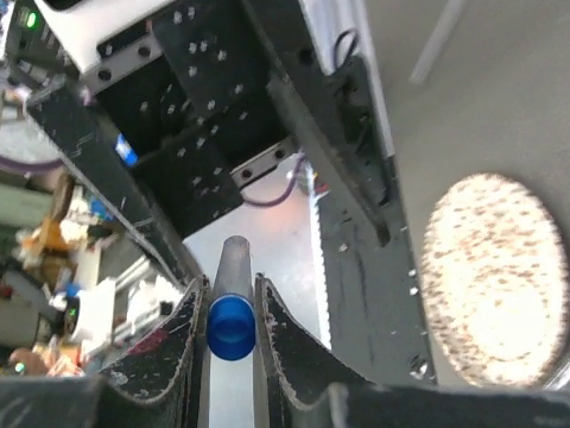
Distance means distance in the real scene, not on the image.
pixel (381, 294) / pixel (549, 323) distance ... 6.1 inches
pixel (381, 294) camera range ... 18.0 inches
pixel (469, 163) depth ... 16.4 inches
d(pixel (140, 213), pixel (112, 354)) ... 36.5 inches
